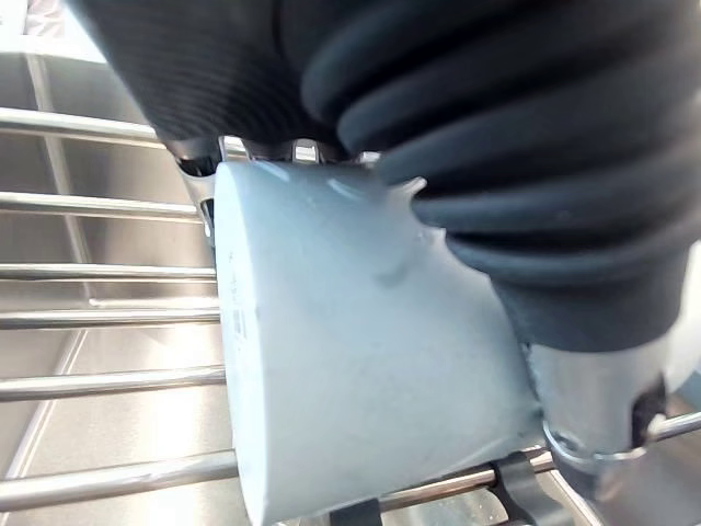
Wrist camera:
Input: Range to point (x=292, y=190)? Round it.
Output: 7 centimetres.
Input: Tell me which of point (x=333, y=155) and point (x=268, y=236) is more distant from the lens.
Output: Point (x=333, y=155).
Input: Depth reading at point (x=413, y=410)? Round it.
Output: 7 centimetres.
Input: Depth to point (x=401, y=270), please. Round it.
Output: 7 centimetres.
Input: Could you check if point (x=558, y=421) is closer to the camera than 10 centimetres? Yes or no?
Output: Yes.
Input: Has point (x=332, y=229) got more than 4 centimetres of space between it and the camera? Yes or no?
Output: Yes.
